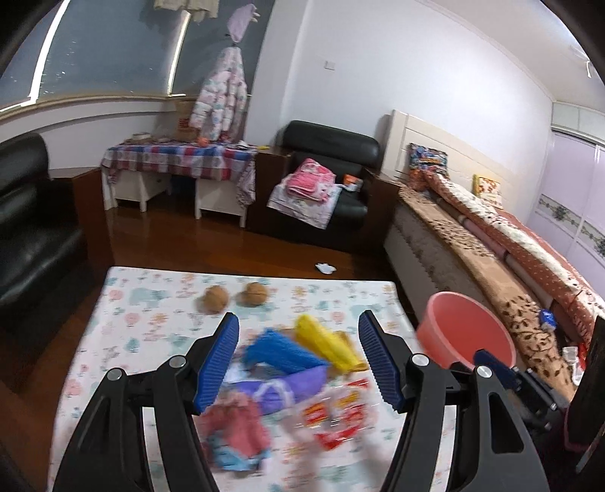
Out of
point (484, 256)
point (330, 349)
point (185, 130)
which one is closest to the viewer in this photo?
point (330, 349)

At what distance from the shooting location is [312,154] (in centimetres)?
171.0

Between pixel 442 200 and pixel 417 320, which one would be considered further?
pixel 442 200

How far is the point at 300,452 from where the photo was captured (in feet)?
0.569

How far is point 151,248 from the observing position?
1.219m

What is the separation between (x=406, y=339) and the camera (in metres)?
0.329

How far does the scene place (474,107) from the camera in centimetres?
147.1

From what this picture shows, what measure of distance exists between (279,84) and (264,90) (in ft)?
0.421

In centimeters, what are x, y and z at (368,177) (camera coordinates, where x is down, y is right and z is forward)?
(-53.6, 45.8, 145.9)

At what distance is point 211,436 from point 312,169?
5.125ft

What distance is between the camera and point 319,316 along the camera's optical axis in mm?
353

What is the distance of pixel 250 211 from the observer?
1.483 meters

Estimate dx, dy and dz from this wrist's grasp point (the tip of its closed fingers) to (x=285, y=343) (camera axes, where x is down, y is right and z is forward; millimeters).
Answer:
(52, -15, 93)

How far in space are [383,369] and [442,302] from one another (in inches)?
16.56

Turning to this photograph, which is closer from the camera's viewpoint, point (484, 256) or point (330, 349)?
point (330, 349)

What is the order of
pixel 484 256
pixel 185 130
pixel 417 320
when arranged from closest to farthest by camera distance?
1. pixel 484 256
2. pixel 417 320
3. pixel 185 130

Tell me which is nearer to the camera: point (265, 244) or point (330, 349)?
point (330, 349)

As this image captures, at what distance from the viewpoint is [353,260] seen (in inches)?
58.42

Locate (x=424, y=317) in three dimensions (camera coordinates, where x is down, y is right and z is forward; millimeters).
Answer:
(104, 214, 355)

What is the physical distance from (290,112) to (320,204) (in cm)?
105.0

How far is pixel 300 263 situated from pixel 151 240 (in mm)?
977

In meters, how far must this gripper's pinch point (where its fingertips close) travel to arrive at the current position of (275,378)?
0.137

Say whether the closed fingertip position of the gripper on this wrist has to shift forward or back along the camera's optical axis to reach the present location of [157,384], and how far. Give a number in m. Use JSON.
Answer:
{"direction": "back", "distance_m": 0.071}

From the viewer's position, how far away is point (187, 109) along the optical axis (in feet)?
4.373

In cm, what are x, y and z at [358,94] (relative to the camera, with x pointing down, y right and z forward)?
(-141.6, 50.2, 162.9)

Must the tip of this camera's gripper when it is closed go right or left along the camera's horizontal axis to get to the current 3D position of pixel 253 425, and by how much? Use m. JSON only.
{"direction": "left", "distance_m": 0.041}

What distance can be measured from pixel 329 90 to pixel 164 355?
2.139 metres
